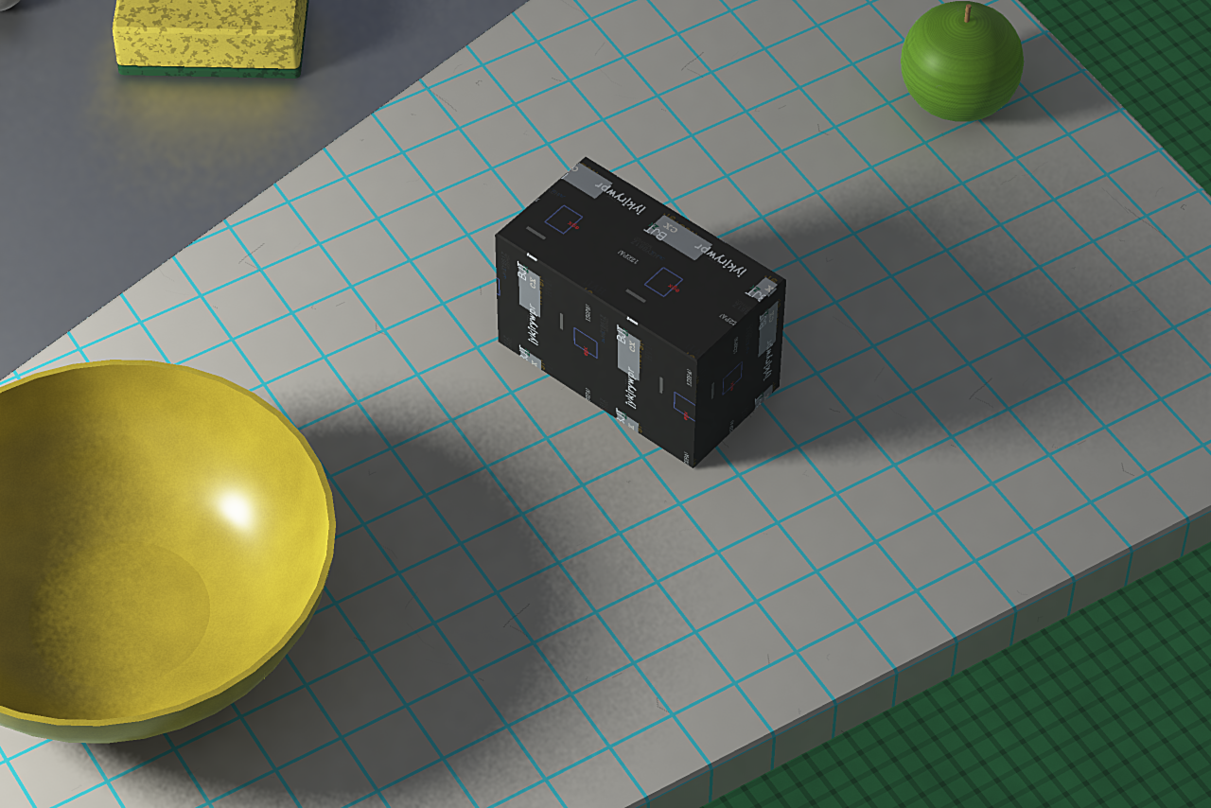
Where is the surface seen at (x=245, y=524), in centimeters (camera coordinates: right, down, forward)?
(-16.2, 5.4, 157.1)

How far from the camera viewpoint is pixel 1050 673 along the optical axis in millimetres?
2560

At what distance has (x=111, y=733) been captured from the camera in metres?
1.454

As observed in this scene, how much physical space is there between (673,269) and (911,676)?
0.213m

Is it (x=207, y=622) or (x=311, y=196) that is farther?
(x=311, y=196)

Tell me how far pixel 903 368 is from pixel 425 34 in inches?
12.66

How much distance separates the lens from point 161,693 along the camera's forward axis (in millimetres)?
1524

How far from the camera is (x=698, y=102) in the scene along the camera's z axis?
1760mm

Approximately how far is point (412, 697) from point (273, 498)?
0.113 metres

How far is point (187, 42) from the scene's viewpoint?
5.741 ft

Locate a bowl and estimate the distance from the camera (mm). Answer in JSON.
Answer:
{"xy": [149, 548], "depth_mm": 1576}

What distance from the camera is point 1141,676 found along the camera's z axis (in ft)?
8.394

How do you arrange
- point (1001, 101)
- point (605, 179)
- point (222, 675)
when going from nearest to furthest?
point (222, 675)
point (605, 179)
point (1001, 101)

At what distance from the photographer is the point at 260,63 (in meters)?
1.760

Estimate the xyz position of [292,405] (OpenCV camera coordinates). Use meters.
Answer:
(-0.146, 0.001, 1.634)

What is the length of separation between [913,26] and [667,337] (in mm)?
266

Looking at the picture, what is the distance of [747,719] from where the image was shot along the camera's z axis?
1523mm
